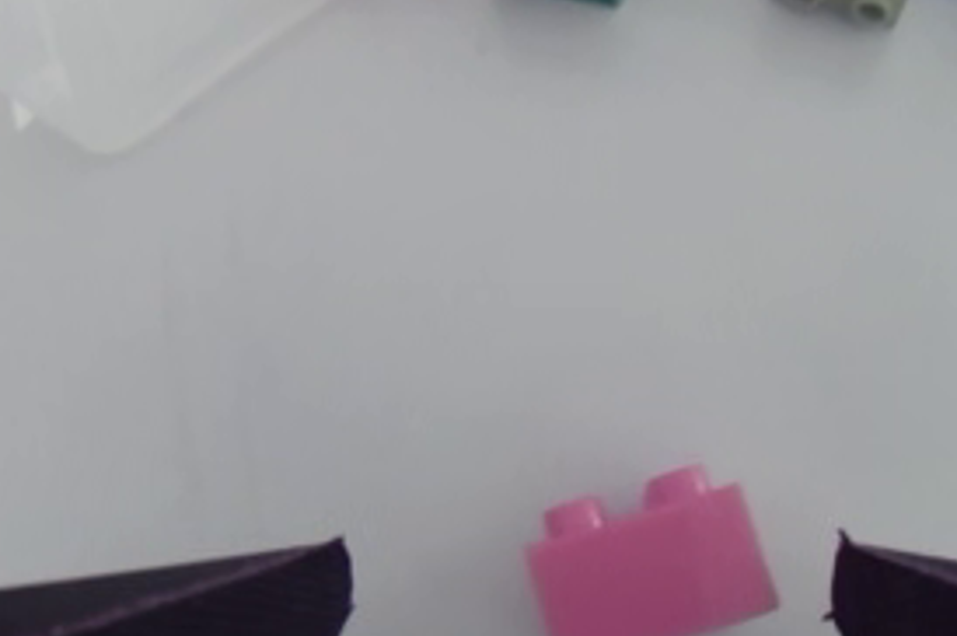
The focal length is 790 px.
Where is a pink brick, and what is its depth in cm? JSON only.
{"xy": [647, 571], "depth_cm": 10.5}
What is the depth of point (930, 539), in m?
0.134
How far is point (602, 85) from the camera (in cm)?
16.1
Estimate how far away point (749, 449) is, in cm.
14.0
